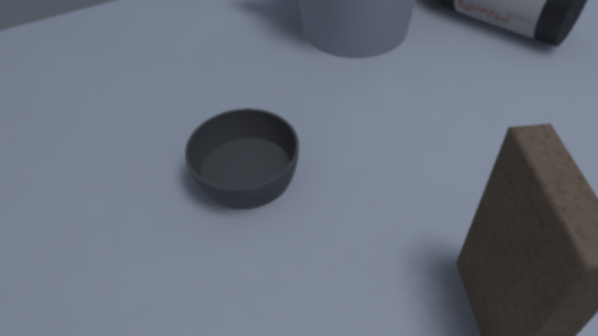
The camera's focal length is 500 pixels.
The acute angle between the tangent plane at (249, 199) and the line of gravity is 10 deg.
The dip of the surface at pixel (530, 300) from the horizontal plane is 90 deg.
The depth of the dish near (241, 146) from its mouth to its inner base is 19 millimeters.
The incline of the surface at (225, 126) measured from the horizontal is 81 deg.
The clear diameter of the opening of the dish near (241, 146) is 58 millimeters.
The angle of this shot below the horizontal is 48 deg.
